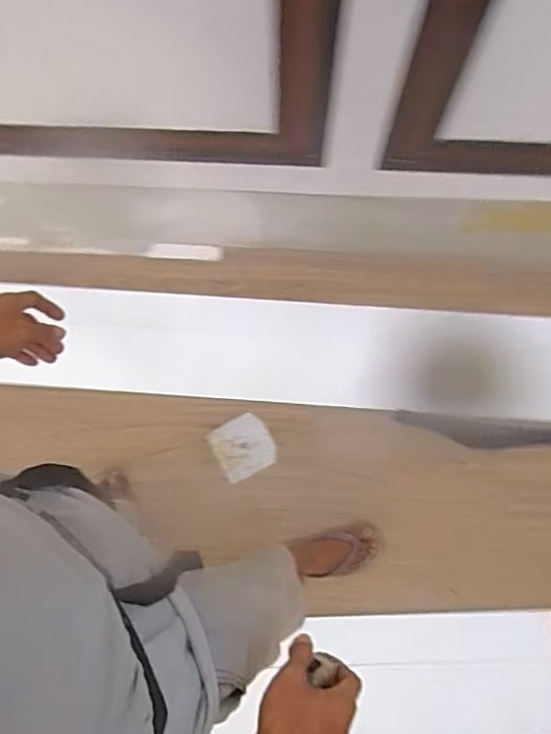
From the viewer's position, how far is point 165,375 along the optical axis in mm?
1416

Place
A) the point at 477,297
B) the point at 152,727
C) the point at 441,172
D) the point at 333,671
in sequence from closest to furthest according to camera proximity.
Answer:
the point at 152,727 < the point at 333,671 < the point at 441,172 < the point at 477,297

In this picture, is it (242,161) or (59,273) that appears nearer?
(242,161)

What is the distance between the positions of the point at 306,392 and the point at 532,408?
572 millimetres

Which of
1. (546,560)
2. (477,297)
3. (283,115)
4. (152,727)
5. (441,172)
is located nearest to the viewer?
(152,727)

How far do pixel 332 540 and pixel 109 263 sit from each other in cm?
92.9

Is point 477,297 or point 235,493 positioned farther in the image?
point 477,297

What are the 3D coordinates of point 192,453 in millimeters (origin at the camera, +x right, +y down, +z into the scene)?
(-210, 218, 1390)

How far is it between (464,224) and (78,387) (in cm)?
106.5

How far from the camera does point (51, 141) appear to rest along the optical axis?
1089 millimetres

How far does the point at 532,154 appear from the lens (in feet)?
3.556

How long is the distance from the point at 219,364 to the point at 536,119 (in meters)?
0.860

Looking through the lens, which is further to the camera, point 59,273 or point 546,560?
point 59,273

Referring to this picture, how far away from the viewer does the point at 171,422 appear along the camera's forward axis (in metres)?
1.401

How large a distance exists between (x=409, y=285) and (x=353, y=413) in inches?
15.35

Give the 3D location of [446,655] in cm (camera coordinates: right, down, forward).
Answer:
(38.7, 65.6, 125.5)

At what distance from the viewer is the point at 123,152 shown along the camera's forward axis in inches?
43.97

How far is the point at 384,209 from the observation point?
132.9cm

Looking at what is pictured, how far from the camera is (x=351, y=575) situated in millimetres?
1308

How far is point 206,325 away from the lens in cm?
144.0

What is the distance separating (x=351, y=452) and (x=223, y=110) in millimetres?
829

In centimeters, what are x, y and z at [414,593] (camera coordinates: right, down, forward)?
(32.5, 53.1, 129.6)

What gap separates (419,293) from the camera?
59.77 inches
